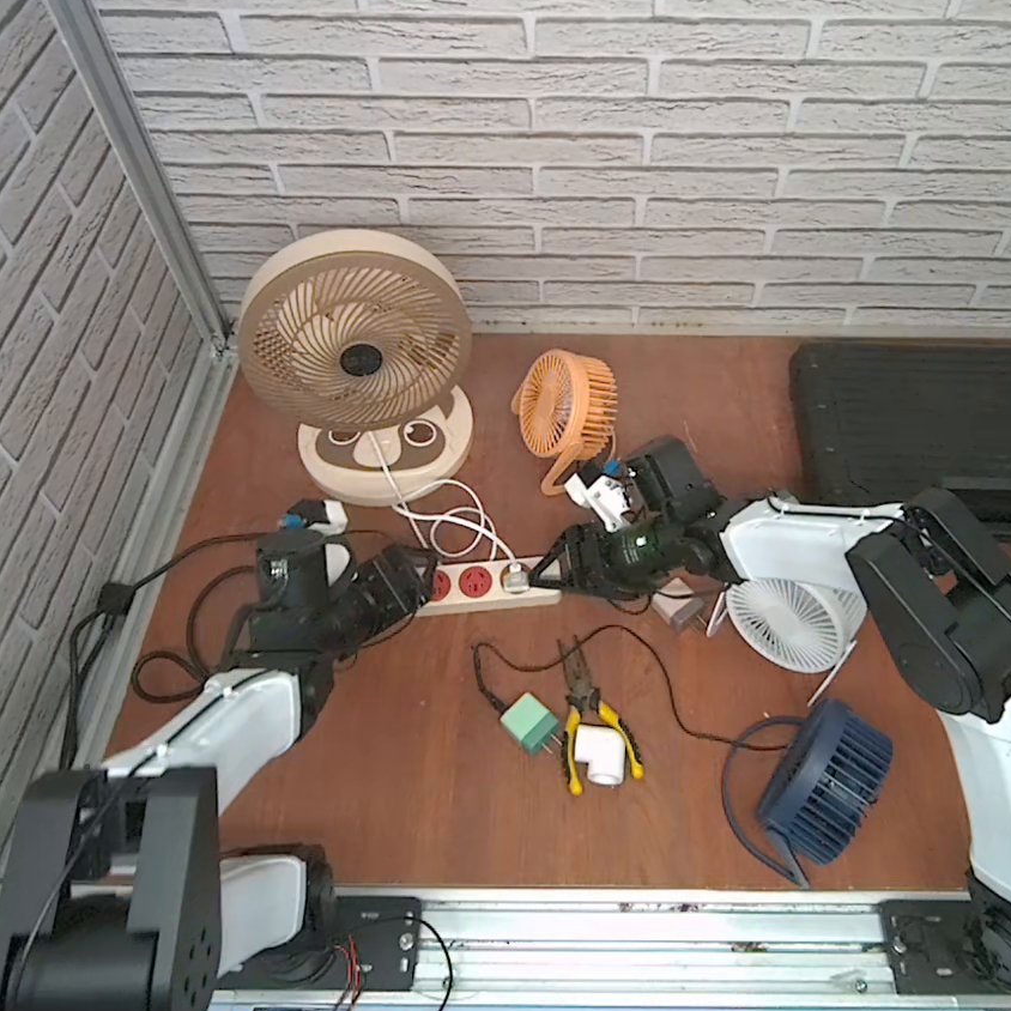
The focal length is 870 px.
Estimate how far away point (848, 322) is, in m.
1.262
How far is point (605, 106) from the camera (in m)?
1.001
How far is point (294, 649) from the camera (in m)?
0.709
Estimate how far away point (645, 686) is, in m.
0.903
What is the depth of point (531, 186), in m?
1.086
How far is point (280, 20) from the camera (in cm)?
92.4
